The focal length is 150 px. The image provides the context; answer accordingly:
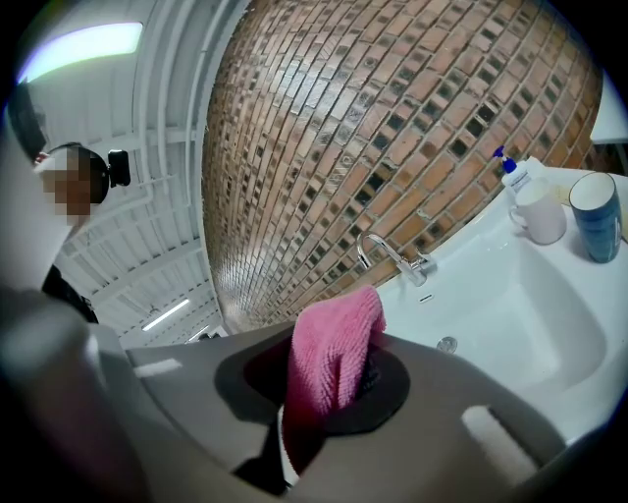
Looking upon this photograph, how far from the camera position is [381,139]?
36.7 cm

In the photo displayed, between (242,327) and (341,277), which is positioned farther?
(242,327)

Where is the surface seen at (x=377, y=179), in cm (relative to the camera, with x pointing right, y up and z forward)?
(19.5, 22.6, 43.1)

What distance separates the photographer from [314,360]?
0.073m

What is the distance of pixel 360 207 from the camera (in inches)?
19.90

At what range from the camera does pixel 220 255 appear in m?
1.649

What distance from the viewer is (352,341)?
2.94 inches

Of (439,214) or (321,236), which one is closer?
(439,214)

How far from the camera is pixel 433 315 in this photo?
337 mm

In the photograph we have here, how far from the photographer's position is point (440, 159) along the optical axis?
11.91 inches

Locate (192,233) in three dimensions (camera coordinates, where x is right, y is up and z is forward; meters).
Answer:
(-2.082, 0.279, 2.076)

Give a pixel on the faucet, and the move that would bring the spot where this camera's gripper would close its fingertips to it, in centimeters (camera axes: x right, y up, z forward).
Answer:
(413, 275), offset (31.2, -2.8, 31.0)

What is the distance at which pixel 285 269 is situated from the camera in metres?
0.933

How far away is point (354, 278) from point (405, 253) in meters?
0.252

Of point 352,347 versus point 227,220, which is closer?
point 352,347

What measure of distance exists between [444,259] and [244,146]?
1040 millimetres

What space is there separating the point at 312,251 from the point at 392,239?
37.7 centimetres

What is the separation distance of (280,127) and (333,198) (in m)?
0.400

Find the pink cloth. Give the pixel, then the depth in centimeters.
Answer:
[334,355], 7.2 centimeters
